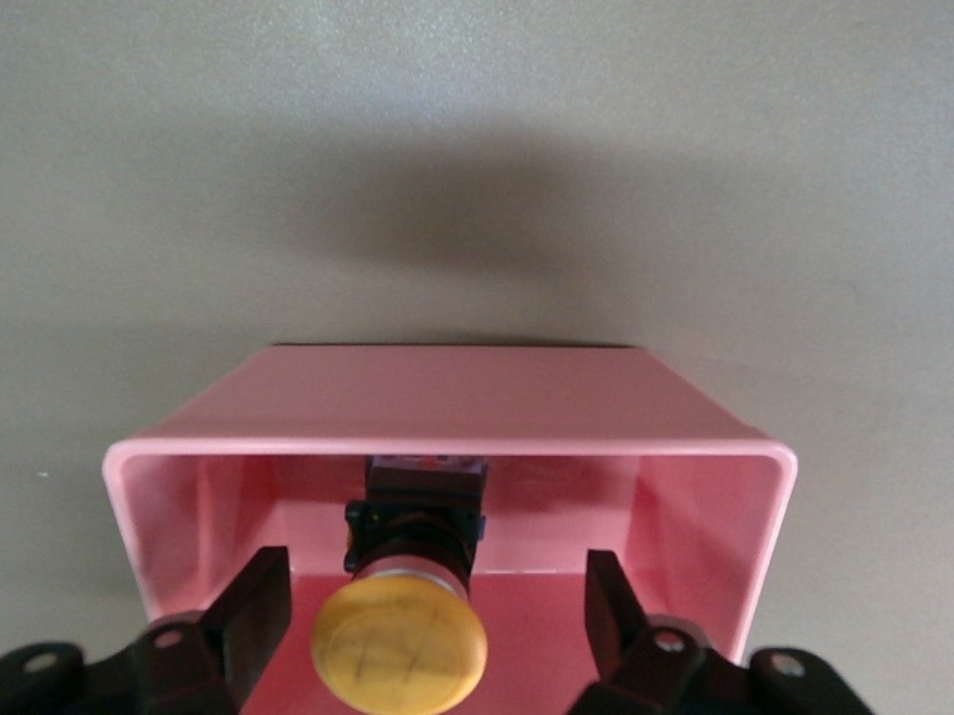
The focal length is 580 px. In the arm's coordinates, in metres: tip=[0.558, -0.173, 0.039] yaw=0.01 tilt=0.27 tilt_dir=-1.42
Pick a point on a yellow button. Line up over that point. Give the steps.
Yellow button: at (398, 647)
Going straight down, the gripper lands at: (442, 569)
Offset right in the image ≈ -0.009 m
Offset up in the image ≈ 0.016 m (as if seen from straight overhead; perspective puts the point's pixel below the landing spot)
Image right, in the arm's axes = (cos(yaw), sin(yaw)) = (cos(0.01), sin(0.01)) = (1.000, 0.010)
Image up, in the arm's axes = (-sin(yaw), cos(yaw)) = (-0.010, 1.000)
Move = offset right * image right + offset up * image up = -0.009 * (1.000, 0.010) + 0.016 * (-0.010, 1.000) = (-0.009, 0.016) m
Target = tip + move = (0.558, -0.173) + (-0.009, 0.016) = (0.549, -0.157) m
Length of the move = sqrt((-0.009)^2 + 0.016^2) = 0.018 m
Lined up to begin with (within 0.02 m)? 0.018 < 0.02, so yes
